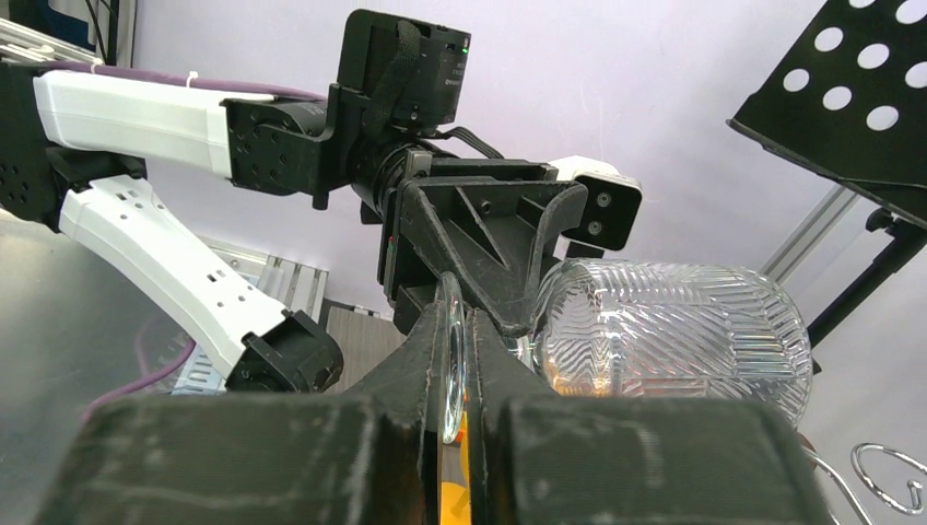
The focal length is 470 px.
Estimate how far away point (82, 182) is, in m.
0.372
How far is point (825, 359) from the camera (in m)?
0.734
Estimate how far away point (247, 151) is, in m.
0.295
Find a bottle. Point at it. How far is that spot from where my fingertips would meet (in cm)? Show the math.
Where the fingertips would meet: at (456, 317), depth: about 14.9 cm
Bottle: at (683, 330), depth: about 14.3 cm
Ahead = object depth - fingertip depth = 14.3 - 14.9 = -0.6 cm
Right of the fingertips: about 6.9 cm
Down from the fingertips: about 0.4 cm
Straight-line distance = sqrt(ahead^2 + right^2 + down^2) = sqrt((-0.6)^2 + 6.9^2 + 0.4^2) = 6.9 cm
